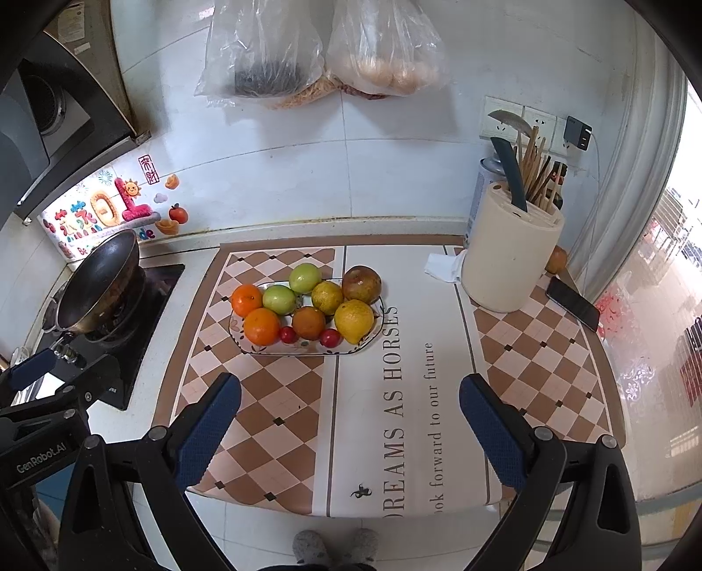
### Can you see whether the spot at (380, 100) or the spot at (255, 250) is farther from the camera?
The spot at (255, 250) is more distant.

### Quick one: depth of the spot at (374, 133)? Roughly is fine.
438 millimeters from the camera.

### Quick one: depth of the spot at (417, 124)? Roughly is fine.
It's about 416 millimeters away.

### please estimate depth for the spot at (431, 225)
Roughly is fine.
Around 594 millimeters.

### How far away from the viewer does the spot at (481, 277) sit? Roughly is fine.
439 millimeters.

### Range to the spot at (145, 380)? Roughly is fine.
Somewhere near 413 millimeters.

### I'm wondering how far the spot at (380, 100) is from the spot at (374, 133). Roughly is fine.
It comes to 69 millimeters.

